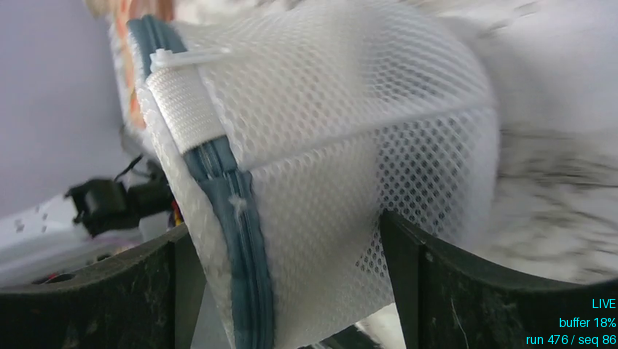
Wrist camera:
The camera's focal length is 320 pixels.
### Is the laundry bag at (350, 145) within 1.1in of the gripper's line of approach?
no

